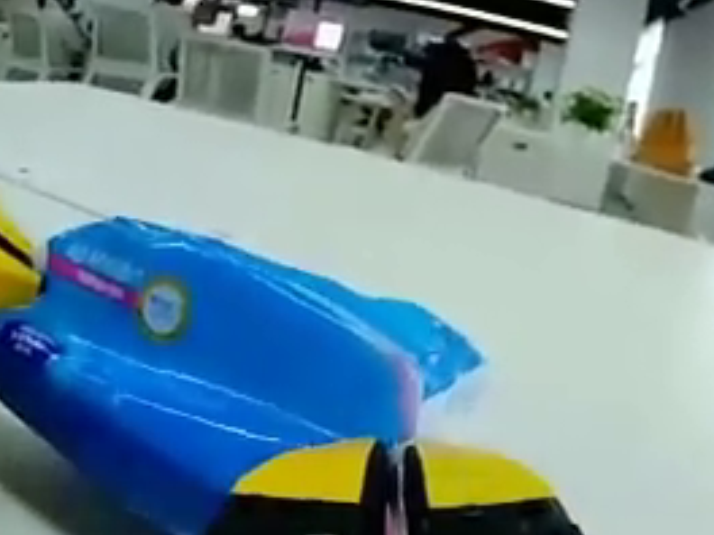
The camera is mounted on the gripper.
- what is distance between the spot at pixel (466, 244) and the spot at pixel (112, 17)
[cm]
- Best guess: 294.6cm.
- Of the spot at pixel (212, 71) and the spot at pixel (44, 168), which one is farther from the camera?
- That would be the spot at pixel (212, 71).
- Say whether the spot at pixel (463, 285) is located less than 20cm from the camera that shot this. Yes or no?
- no
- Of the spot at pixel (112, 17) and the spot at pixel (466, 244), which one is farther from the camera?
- Looks like the spot at pixel (112, 17).
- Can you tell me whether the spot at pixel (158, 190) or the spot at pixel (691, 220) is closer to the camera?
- Should be the spot at pixel (158, 190).
